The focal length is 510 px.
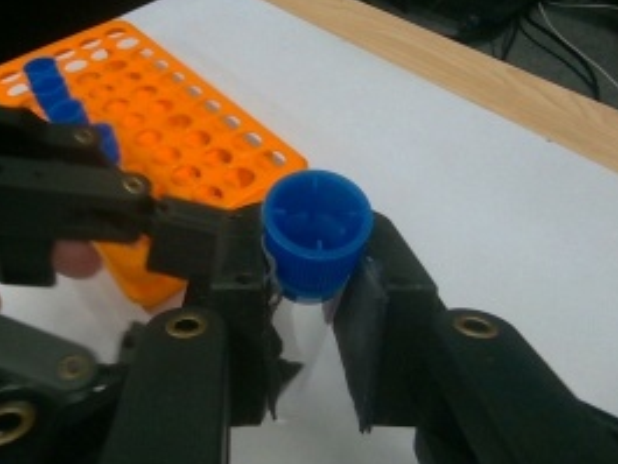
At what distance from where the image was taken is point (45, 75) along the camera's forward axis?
0.226 m

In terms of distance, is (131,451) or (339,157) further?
(339,157)

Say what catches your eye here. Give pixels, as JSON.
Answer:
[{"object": "blue cap", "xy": [318, 232]}]

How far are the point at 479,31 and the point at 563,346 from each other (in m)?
1.539

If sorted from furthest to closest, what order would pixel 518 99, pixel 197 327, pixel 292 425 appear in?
pixel 518 99
pixel 292 425
pixel 197 327

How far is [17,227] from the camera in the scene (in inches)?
4.96

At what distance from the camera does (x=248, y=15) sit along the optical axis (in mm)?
499

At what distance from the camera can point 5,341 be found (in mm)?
81

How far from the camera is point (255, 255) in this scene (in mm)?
84

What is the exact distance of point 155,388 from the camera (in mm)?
57

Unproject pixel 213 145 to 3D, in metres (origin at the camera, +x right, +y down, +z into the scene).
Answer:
(-0.059, -0.052, 0.303)

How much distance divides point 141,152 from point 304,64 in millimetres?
199

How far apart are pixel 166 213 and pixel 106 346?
0.173m

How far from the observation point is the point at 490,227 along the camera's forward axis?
0.328m

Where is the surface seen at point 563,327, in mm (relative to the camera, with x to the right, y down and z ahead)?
(133, 50, 284)

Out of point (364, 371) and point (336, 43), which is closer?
point (364, 371)

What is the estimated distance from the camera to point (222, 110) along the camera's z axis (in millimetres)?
323
